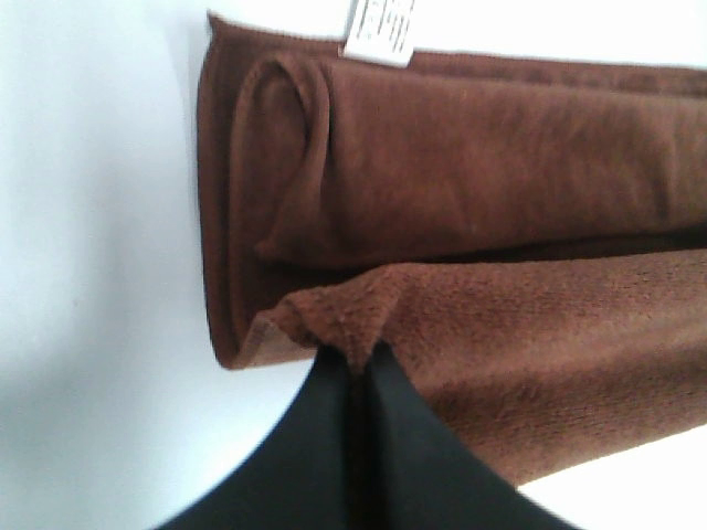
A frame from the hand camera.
The point at (407, 430) — depth, in m? Format: JSON
=> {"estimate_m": 0.083}
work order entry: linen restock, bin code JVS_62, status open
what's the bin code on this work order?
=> JVS_62
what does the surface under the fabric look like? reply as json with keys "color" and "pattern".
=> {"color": "white", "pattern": "plain"}
Which is the closer of the two, the point at (619, 195) or the small white tag @ (378, 27)? Format: JSON
=> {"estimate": "small white tag @ (378, 27)"}
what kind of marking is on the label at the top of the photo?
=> it has rows of small dark printing on it.
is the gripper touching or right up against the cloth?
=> yes, it is
Depth of the point at (20, 226) from the viewer, in m? Format: JSON
=> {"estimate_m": 0.167}
